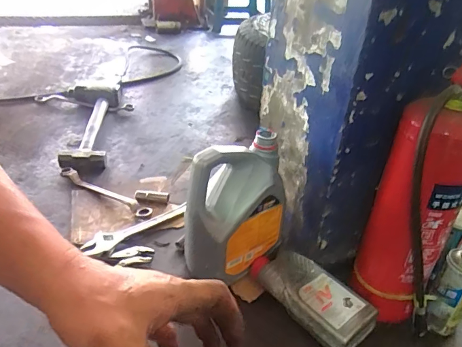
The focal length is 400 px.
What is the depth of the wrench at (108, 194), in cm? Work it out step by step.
Edges: (62, 169), (151, 216)
True size across the view ≈ 24.2 cm
Apparent size = sqrt((151 - 62)^2 + (216 - 169)^2) = 101 px
Depth = focal length * true size / apparent size = 400 * 24.2 / 101 = 95.8 cm
